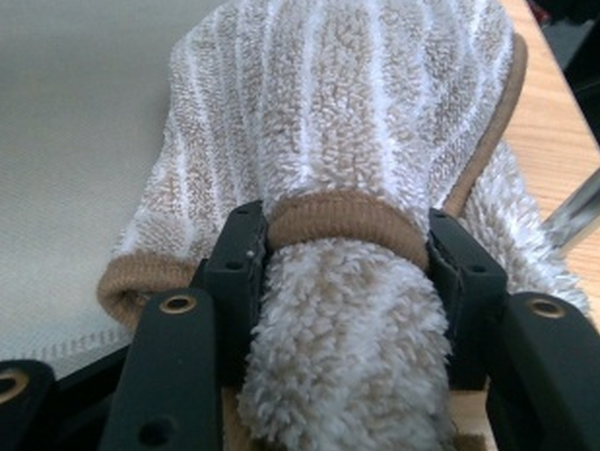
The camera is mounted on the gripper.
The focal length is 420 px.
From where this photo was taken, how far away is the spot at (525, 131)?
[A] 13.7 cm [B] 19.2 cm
B
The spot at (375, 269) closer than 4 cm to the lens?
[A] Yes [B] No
B
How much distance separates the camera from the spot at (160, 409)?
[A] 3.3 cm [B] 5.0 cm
B
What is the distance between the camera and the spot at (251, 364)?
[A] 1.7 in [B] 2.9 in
B
